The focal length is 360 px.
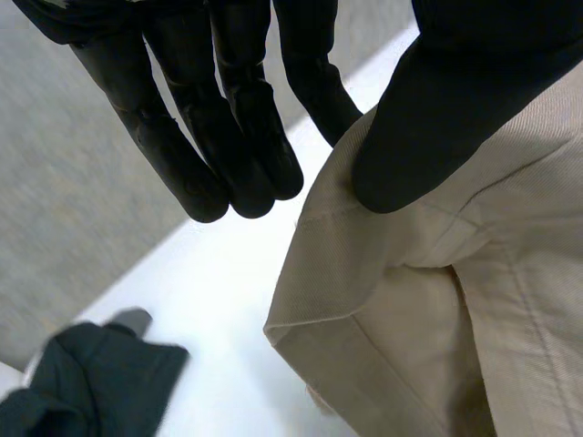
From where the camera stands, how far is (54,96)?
567mm

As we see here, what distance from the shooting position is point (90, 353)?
1.552ft

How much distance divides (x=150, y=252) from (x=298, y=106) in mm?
450

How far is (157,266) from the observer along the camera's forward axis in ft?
2.171

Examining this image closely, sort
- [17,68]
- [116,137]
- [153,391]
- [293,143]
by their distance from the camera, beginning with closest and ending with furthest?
[153,391] → [17,68] → [116,137] → [293,143]

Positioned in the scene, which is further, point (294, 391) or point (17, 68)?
point (17, 68)

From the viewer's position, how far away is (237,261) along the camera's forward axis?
0.536 m

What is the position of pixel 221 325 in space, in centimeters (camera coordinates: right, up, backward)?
(-8.9, -13.2, -45.2)

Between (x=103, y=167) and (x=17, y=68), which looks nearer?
(x=17, y=68)

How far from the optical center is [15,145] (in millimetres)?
559

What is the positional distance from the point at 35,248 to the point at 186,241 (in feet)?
0.833

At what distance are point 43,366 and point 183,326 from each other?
7.19 inches

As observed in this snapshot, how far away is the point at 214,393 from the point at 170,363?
74 mm

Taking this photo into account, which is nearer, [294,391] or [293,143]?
[294,391]

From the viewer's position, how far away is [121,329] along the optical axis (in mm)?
495

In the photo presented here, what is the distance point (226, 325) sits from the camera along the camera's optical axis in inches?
17.60

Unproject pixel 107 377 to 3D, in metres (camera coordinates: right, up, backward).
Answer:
(-0.233, -0.198, -0.449)

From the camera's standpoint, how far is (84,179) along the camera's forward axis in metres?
0.626

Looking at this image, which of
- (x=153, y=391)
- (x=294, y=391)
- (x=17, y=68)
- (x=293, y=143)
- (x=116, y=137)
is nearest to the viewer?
(x=294, y=391)

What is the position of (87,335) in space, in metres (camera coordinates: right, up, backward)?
(-0.283, -0.158, -0.492)

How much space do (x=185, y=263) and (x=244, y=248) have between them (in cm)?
12.8

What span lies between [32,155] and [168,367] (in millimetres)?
423

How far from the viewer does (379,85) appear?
2.427 ft
